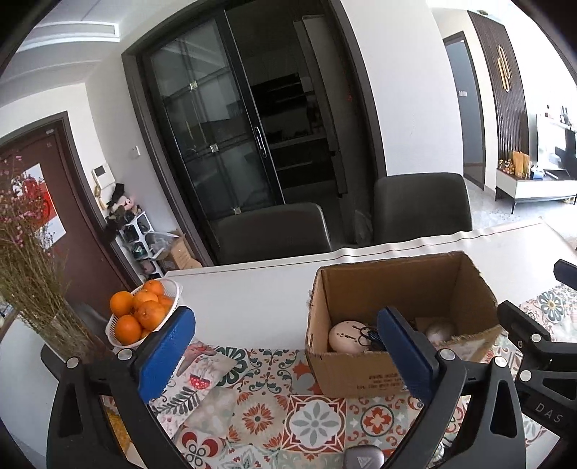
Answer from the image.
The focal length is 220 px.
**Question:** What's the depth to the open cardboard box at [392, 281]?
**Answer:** Roughly 0.309 m.

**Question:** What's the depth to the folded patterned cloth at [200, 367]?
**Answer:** Roughly 0.329 m.

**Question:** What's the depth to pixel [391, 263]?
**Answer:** Roughly 0.296 m.

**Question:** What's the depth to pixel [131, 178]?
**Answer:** Roughly 1.482 m.

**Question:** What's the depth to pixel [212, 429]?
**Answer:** Roughly 0.265 m.

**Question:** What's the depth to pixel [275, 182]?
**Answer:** Roughly 1.491 m.

